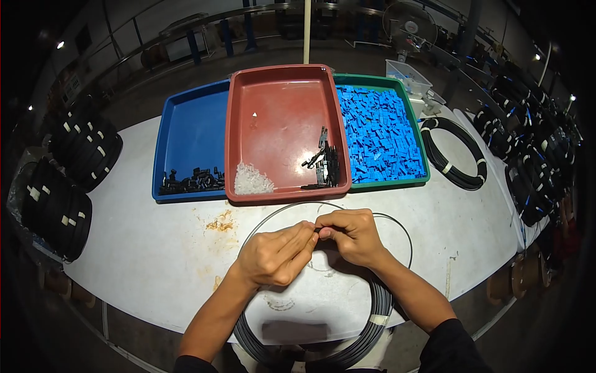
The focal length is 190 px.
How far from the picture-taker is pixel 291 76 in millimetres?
477

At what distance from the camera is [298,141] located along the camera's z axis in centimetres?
44.6

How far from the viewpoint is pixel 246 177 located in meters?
0.420

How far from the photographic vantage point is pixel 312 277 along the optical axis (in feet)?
1.071

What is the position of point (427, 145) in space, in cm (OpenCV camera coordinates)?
(39.3, -12.7, 46.3)

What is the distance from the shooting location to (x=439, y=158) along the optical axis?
1.393ft

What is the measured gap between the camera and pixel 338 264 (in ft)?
1.115

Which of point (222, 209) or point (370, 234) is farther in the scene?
point (222, 209)

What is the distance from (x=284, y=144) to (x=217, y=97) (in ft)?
0.821

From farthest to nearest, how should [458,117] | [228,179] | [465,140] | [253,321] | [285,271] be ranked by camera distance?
1. [458,117]
2. [465,140]
3. [228,179]
4. [253,321]
5. [285,271]

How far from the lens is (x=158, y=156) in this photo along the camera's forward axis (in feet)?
1.365

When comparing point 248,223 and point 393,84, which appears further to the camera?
point 393,84

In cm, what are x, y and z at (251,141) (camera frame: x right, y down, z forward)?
(-10.9, -11.3, 44.7)

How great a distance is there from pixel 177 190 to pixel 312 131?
0.370 meters

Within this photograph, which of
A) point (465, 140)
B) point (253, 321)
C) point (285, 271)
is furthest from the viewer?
point (465, 140)

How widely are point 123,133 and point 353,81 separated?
1000mm

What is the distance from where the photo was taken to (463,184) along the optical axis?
40.7 centimetres

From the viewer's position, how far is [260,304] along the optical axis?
29.8 cm

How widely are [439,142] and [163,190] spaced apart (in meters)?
0.865

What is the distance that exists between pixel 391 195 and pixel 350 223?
224 mm

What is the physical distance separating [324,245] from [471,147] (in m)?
0.681

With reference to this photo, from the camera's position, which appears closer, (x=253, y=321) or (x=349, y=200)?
(x=253, y=321)

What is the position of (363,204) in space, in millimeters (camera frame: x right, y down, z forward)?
(150, 36, 407)
